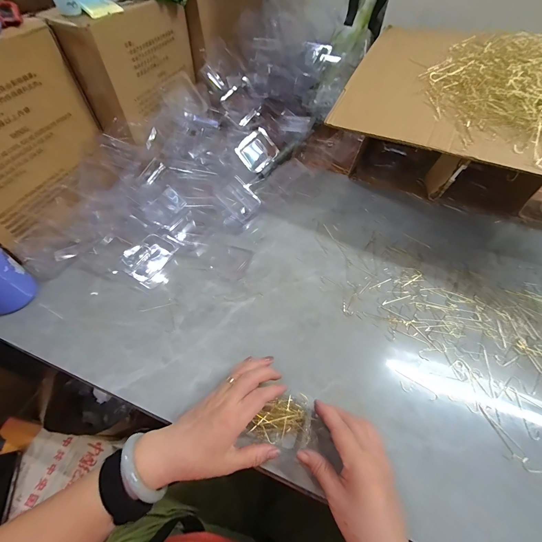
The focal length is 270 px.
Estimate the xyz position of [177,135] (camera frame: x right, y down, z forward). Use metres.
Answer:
(-0.194, -0.282, 0.571)

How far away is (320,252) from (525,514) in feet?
1.362

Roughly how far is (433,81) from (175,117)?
538 millimetres

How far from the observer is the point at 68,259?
0.473 meters

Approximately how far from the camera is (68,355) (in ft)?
1.304

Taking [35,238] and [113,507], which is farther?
[35,238]

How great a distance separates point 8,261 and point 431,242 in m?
0.717

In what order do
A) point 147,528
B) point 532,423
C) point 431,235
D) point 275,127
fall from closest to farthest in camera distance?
point 532,423
point 147,528
point 431,235
point 275,127

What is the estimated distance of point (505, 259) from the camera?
51.8 centimetres

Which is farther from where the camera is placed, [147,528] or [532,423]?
[147,528]

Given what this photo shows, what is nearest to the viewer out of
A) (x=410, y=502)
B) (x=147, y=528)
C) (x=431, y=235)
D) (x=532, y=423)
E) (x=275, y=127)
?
(x=410, y=502)

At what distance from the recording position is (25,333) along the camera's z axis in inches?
16.23

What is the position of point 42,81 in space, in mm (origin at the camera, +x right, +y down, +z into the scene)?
(-369, -306, 443)

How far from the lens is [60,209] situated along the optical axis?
52.0cm

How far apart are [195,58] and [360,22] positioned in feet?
1.378

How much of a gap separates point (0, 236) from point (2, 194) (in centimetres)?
6.6

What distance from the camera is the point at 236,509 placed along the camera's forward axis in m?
0.453

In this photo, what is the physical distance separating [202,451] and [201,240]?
0.349m

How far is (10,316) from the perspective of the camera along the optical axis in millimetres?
427

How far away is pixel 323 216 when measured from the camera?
57.5 cm

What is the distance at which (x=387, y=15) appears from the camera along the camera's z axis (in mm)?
652

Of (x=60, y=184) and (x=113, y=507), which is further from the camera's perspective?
(x=60, y=184)

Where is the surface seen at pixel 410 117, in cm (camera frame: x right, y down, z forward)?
(22.7, -25.0, 44.6)
